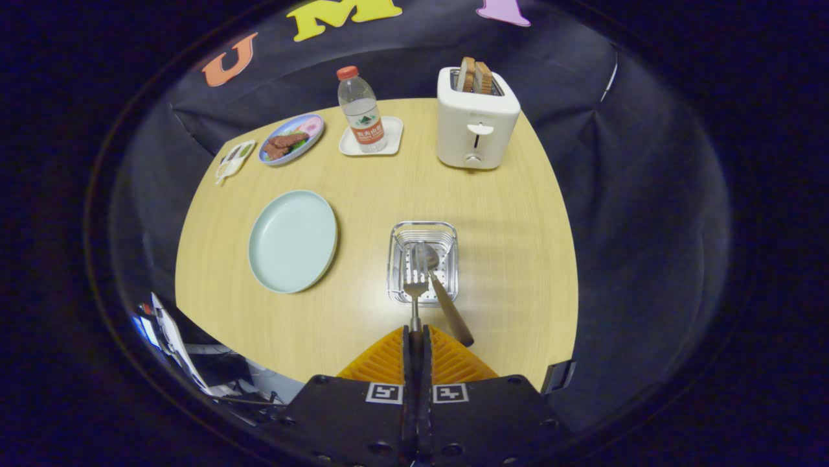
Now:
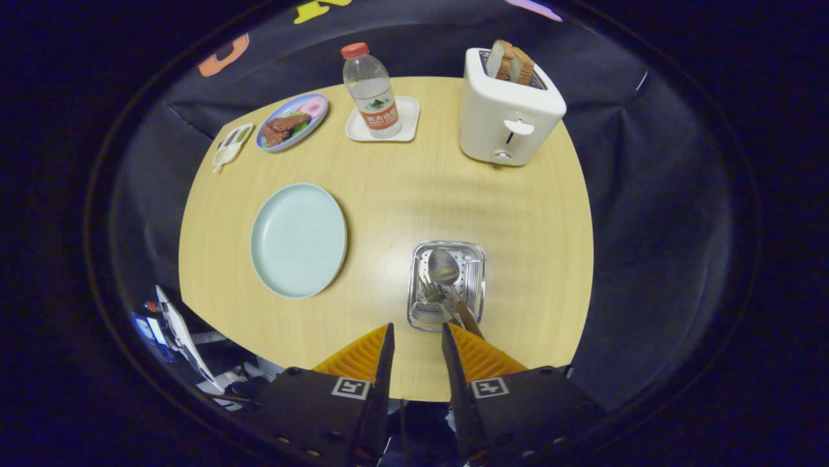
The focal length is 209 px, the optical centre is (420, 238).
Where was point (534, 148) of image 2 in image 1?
[501, 150]
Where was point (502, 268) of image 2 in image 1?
[483, 265]
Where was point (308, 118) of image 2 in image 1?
[306, 136]
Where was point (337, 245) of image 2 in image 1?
[327, 244]
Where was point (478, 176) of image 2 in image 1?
[454, 181]
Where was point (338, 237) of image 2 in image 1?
[329, 237]
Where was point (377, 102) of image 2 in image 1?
[365, 119]
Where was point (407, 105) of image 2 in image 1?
[392, 124]
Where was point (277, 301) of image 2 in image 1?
[269, 299]
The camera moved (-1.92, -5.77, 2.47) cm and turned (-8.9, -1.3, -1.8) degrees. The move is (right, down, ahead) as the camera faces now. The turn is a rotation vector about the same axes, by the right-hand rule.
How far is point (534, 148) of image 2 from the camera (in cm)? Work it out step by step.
Same point in image 1: (501, 150)
Lens distortion: too large to triangulate
Depth by eye ≈ 24.4 cm
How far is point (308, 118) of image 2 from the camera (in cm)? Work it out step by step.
Same point in image 1: (306, 136)
Lens distortion: too large to triangulate
Depth by eye ≈ 34.3 cm
